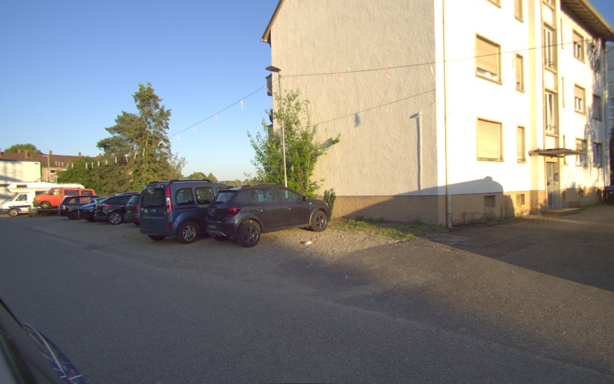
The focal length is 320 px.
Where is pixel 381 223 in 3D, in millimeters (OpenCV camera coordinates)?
(2627, 1059, 10569)

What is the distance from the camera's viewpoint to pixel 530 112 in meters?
13.1

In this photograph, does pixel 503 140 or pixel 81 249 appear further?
pixel 503 140

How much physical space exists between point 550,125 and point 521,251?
10.9 meters

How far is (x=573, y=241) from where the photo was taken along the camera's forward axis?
7134mm

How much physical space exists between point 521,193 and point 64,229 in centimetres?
1979

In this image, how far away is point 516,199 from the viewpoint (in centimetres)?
1236

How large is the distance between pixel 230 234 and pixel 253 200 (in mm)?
1026

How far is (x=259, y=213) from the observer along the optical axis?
27.6ft

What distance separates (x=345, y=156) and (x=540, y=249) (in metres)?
7.44

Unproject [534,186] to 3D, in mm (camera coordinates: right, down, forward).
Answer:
(9499, -178, 13046)

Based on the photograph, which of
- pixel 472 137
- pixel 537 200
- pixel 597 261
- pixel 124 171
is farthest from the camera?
pixel 124 171

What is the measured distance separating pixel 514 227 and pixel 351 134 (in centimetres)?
614

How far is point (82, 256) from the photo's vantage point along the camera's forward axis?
8.19 m

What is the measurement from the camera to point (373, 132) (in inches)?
451

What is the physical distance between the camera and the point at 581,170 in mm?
16647

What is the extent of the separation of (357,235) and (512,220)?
572 centimetres

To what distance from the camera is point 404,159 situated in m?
10.4

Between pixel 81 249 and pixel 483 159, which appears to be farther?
pixel 483 159

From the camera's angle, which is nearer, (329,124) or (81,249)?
(81,249)

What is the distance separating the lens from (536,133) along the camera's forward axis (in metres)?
13.0

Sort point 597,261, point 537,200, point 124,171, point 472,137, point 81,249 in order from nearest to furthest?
point 597,261 < point 81,249 < point 472,137 < point 537,200 < point 124,171

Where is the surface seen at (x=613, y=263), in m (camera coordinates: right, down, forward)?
(5.17, 1.17, 5.29)
